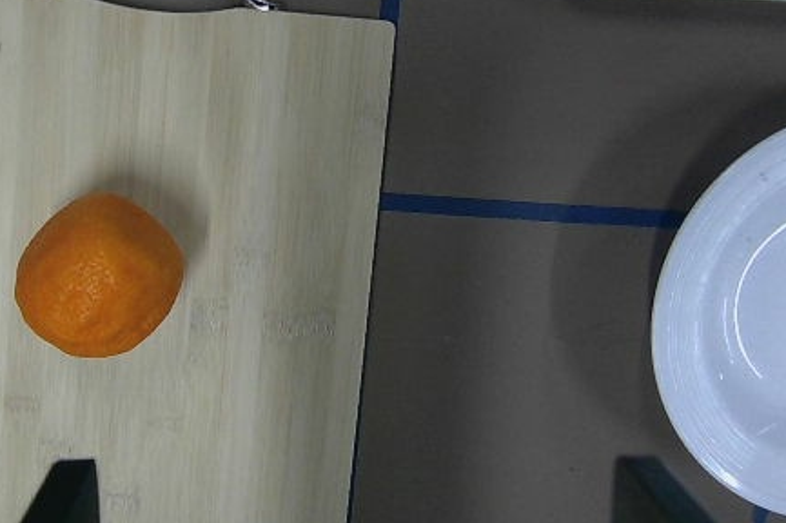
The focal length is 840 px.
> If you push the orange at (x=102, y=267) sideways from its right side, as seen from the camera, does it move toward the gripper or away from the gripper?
Away from the gripper.
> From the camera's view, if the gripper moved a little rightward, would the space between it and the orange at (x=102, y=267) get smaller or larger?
Larger.
